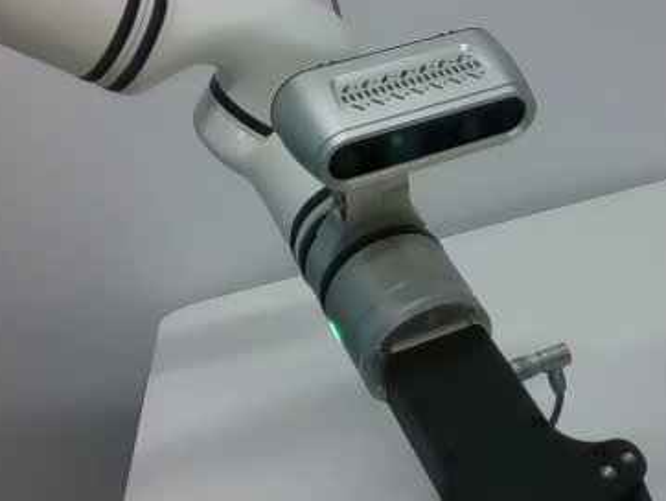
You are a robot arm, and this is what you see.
Q: which one is more distant point (x=142, y=26) or point (x=144, y=198)
A: Point (x=144, y=198).
Q: the depth at point (x=127, y=32)? (in millimeters)
A: Approximately 502 millimetres.
Q: quick check: point (x=359, y=251) or point (x=355, y=28) closer to cam?
A: Point (x=359, y=251).
